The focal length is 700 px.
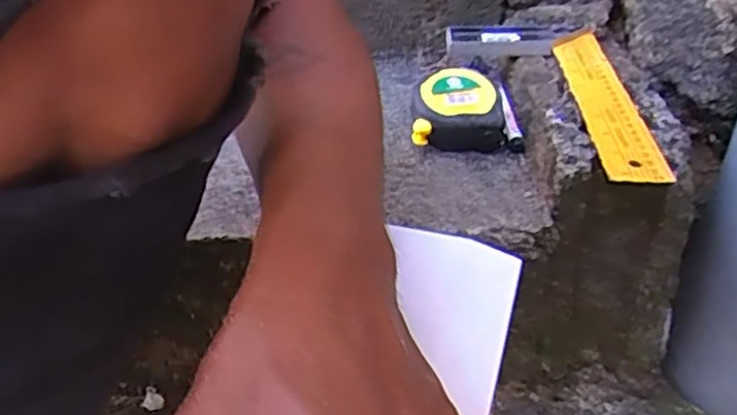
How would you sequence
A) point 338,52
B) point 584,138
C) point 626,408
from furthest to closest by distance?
1. point 626,408
2. point 584,138
3. point 338,52

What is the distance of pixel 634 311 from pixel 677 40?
22.9 centimetres

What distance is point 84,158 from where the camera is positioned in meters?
0.218

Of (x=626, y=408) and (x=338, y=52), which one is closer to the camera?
(x=338, y=52)

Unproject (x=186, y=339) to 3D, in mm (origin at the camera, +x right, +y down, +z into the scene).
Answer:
(-140, 101, 523)

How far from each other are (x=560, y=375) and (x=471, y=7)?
340 millimetres

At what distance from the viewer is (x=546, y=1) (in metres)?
0.672

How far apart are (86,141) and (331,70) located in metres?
0.151

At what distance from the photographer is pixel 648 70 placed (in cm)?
60.8

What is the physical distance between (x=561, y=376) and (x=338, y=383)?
1.267ft

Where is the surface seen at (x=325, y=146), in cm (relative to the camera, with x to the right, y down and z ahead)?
(-1.8, -2.4, 28.5)

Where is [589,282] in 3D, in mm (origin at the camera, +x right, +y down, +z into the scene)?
(162, 56, 523)

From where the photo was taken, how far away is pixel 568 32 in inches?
24.74

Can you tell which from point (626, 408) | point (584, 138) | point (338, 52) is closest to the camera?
point (338, 52)

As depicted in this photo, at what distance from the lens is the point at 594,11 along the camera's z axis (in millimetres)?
645

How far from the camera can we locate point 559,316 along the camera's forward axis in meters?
0.517

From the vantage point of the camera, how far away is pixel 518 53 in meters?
0.633

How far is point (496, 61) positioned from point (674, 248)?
0.257m

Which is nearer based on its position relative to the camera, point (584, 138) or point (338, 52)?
point (338, 52)

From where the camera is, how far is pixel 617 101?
20.21 inches

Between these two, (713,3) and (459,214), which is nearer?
(459,214)

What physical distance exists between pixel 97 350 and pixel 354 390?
156 millimetres

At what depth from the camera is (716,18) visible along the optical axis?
21.99 inches
